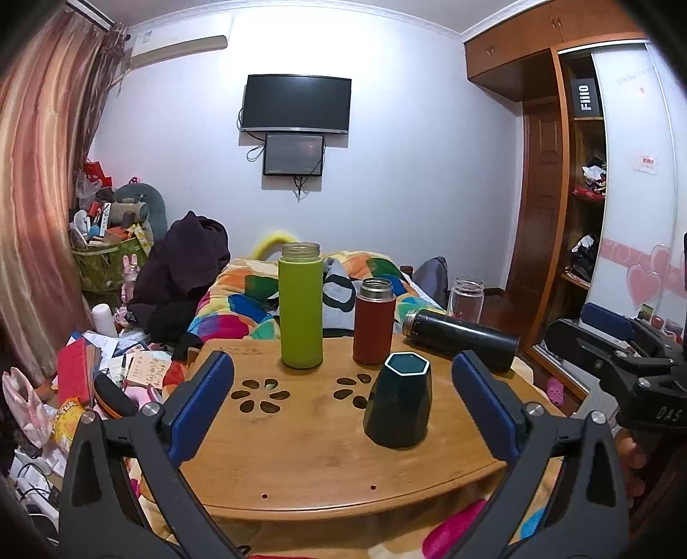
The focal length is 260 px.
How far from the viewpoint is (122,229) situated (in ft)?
4.124

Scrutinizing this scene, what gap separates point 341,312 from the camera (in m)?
0.636

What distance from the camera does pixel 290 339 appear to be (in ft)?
1.203

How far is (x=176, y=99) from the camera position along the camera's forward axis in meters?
1.314

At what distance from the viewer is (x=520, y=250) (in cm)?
213.8

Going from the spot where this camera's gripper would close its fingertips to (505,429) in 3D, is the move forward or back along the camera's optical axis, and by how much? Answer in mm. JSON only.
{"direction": "back", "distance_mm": 67}

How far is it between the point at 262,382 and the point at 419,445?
22.3 cm

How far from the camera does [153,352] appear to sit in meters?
0.632

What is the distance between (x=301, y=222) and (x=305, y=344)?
1.572 m

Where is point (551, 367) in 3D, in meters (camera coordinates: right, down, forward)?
(1.256, 0.539, 1.164)

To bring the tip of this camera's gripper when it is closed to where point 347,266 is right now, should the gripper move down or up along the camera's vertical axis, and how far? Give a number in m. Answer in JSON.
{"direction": "up", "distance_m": 0.082}

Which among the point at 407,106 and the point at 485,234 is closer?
the point at 407,106

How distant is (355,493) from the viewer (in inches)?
7.02

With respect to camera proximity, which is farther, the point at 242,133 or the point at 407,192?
the point at 407,192

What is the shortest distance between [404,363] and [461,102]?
238.2 cm

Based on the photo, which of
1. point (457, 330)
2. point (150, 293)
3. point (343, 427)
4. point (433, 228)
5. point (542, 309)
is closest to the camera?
point (343, 427)

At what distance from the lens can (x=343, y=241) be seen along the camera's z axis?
194.7 cm

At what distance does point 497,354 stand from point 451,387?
9.7 cm

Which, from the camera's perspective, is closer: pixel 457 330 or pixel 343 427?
pixel 343 427

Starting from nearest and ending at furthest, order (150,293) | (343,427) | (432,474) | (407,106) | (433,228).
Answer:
(432,474), (343,427), (150,293), (407,106), (433,228)

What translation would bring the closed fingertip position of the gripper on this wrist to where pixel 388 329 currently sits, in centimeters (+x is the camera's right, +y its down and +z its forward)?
(6.6, 4.2, 25.7)

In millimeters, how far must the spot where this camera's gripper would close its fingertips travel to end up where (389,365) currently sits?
131

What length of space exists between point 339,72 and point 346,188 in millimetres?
922

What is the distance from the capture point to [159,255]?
851 mm

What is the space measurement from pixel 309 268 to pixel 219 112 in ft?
5.912

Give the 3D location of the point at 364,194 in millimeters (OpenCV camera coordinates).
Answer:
(150, -610, 1857)

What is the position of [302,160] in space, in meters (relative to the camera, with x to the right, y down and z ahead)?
(-0.280, -0.788, 1.634)
